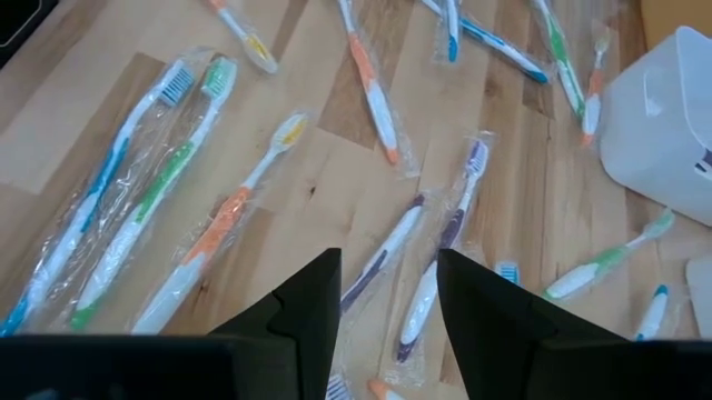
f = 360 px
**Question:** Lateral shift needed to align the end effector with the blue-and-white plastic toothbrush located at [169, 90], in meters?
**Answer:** left by 0.132 m

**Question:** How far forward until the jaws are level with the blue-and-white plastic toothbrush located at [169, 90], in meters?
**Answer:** 0.147 m

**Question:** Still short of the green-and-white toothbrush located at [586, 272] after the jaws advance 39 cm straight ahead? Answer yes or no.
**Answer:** no

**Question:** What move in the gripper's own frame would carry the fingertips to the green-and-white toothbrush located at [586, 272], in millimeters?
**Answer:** right by 181 mm, down by 104 mm and forward by 164 mm

